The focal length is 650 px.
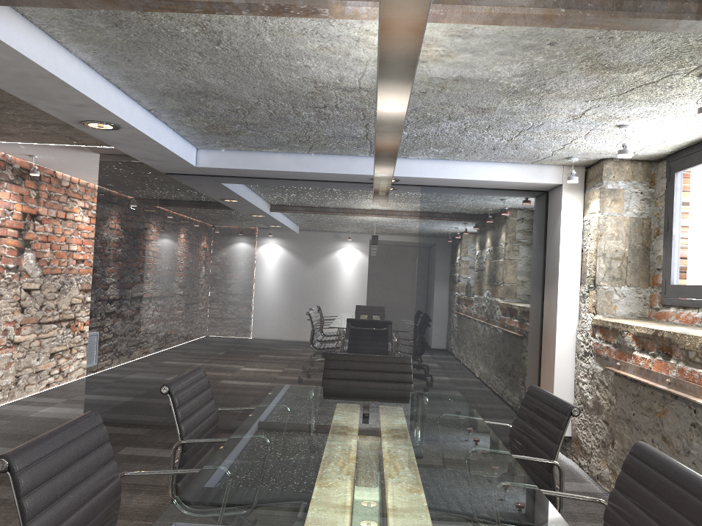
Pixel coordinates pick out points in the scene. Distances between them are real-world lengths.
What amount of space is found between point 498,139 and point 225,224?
7.53ft

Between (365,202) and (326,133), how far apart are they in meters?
1.17

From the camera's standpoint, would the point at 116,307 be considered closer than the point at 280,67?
No

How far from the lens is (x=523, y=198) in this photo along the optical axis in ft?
16.8

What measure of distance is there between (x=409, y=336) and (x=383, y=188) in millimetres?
2587

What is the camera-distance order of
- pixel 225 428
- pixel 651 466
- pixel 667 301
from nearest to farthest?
pixel 651 466
pixel 667 301
pixel 225 428

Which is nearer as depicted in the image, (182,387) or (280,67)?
(182,387)

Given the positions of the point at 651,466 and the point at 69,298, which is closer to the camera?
the point at 651,466

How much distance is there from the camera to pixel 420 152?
14.8 feet

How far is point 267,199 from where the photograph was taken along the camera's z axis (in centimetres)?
520

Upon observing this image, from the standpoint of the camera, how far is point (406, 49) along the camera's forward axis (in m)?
1.08

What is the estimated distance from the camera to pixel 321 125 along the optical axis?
3893 millimetres

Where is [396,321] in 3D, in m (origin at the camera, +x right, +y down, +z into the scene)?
(0.36, 0.46, 5.15)

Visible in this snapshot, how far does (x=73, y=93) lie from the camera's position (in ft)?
9.62

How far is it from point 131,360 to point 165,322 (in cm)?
41

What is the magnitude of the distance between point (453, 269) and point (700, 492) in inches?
146

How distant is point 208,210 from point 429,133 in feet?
6.85

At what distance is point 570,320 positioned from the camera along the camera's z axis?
470cm

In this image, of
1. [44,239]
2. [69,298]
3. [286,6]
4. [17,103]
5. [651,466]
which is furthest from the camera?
[69,298]

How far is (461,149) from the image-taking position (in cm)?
436

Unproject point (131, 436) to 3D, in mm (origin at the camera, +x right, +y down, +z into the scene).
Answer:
(-1622, 1278, 4805)

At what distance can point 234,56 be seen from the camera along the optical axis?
2738 millimetres

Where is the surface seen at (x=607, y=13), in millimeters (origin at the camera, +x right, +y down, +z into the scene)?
(764, -743, 1937)
